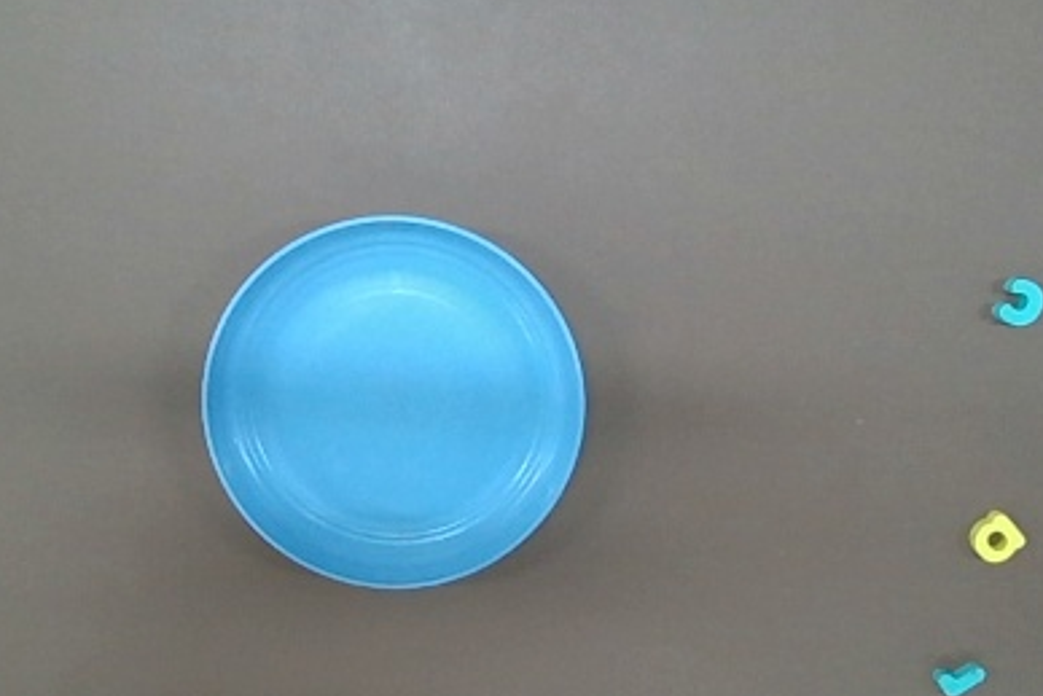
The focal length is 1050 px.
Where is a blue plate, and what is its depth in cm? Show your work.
Location: (391, 377)
Edges: (202, 403), (584, 403)
Span in the image = 584 - 202 = 382 px
True span ≈ 19.8 cm
Distance = focal length · true span / span in the image = 1050 · 19.8 / 382 = 54.4 cm
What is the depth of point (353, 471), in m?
0.57
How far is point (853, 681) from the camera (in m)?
0.60
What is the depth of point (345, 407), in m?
0.56
